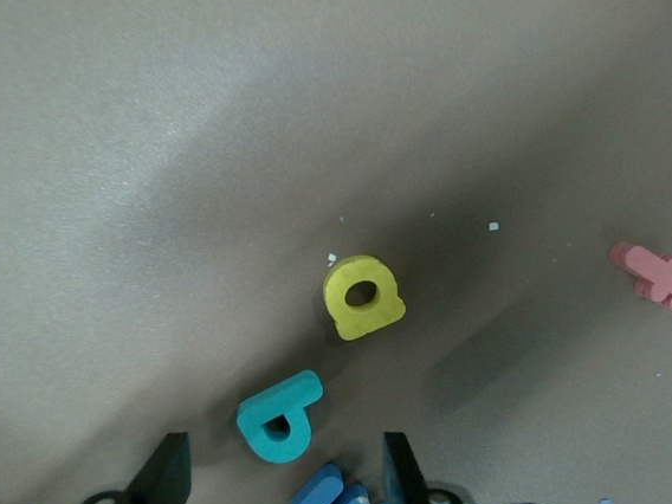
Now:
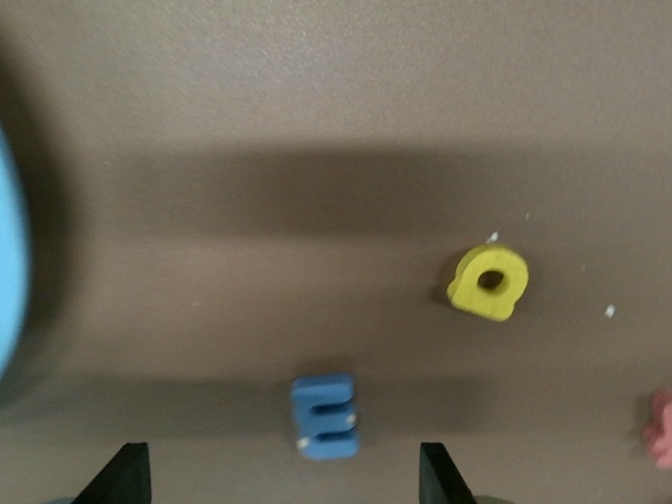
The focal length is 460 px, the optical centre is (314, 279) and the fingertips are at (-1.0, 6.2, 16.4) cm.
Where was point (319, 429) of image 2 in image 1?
out of view
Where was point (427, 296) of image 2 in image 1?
[324, 343]
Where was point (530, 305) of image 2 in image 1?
[419, 281]
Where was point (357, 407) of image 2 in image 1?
[361, 483]
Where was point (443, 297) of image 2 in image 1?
[335, 338]
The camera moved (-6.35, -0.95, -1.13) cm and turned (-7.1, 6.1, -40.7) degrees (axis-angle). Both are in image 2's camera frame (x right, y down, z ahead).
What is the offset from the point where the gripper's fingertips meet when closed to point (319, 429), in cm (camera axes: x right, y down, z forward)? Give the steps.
In image 1: out of view, so can't triangulate
Depth ≈ 18.6 cm
Right of the camera = (x - centre x) · depth / focal length = (319 - 314) · 18.6 / 460 = 0.2 cm
Down from the camera = (y - centre y) · depth / focal length = (429 - 279) · 18.6 / 460 = 6.1 cm
Offset = (right, down, depth) - fingertips = (0.2, 6.1, 18.6) - (-1.0, 6.2, 16.4) = (1.2, -0.1, 2.2) cm
Would the fingertips close on that exact spot? no
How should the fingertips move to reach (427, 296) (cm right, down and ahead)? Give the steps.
In image 1: (324, 343)
Lens distortion: small
Without the rotation = (324, 343) rotated by (7.1, -6.1, 40.7) degrees = (254, 265)
Parallax in x = 254 - 427 = -173 px
Pixels from centre = 254 - 314 = -60 px
Depth = (focal length · move right - pixels from centre · move ahead) / parallax = (460 · (-6.35) - (-60) · (-1.13)) / (-173) = (-2921 - 67.8) / (-173) = -2988.8 / (-173) = 17.3 cm
Right of the camera = (x - centre x) · depth / focal length = (427 - 314) · 17.3 / 460 = 4.2 cm
Down from the camera = (y - centre y) · depth / focal length = (296 - 279) · 17.3 / 460 = 0.6 cm
Offset = (right, down, depth) - fingertips = (4.2, 0.6, 17.3) - (-1.0, 6.2, 16.4) = (5.2, -5.6, 0.9) cm
Would the fingertips close on that exact spot? no
